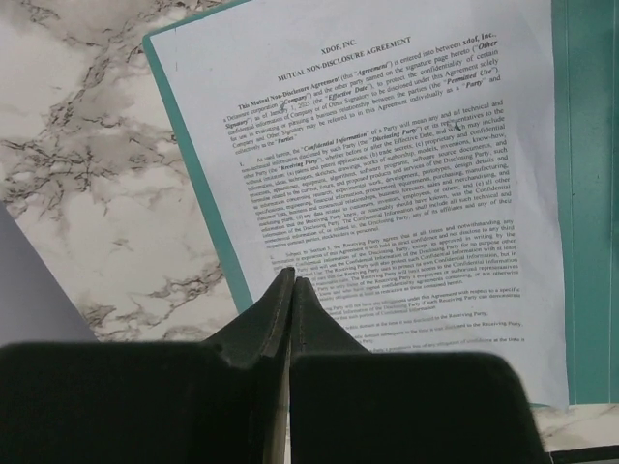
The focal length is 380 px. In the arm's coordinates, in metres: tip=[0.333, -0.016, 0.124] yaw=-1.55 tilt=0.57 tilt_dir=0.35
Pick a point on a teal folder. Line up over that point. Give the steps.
Teal folder: pixel (585, 43)
Spot straight below the gripper: (335, 211)
Gap right in the image ≈ 0.126 m
Gap up in the image ≈ 0.095 m
Image right, in the arm's axes = (cos(yaw), sin(yaw)) = (cos(-1.55), sin(-1.55)) = (0.021, -1.000)
Image up, in the arm's axes = (-sin(yaw), cos(yaw)) = (1.000, 0.021)
Move = gap right × image right + gap up × image up = 0.126 × (0.021, -1.000) + 0.095 × (1.000, 0.021) = (0.098, -0.124) m
Goal = tip + move = (0.333, -0.016) + (0.098, -0.124) = (0.431, -0.140) m
Distance to move = √(0.098² + (-0.124)²) = 0.158 m
Lined up already (within 0.02 m)? 0.158 ≥ 0.02, so no
